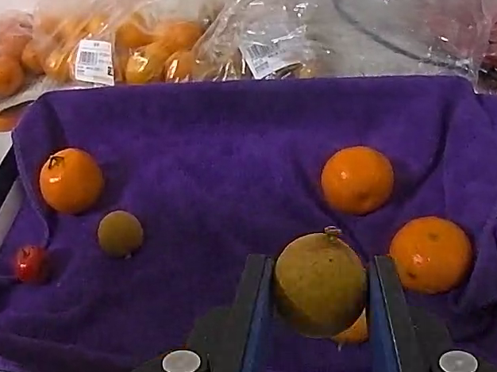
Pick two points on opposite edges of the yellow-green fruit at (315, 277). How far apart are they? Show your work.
Real size: about 2.4 cm
Edges: (296, 239), (342, 331)
Apparent size = sqrt((342 - 296)^2 + (331 - 239)^2) = 103 px
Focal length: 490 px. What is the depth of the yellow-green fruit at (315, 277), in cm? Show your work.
Depth = focal length * real size / apparent size = 490 * 2.4 / 103 = 11.4 cm
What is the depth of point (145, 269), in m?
0.27
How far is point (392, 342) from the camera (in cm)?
8.2
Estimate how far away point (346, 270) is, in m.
0.11
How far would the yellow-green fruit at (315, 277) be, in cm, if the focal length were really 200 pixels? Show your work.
Depth = focal length * real size / apparent size = 200 * 2.4 / 103 = 4.7 cm
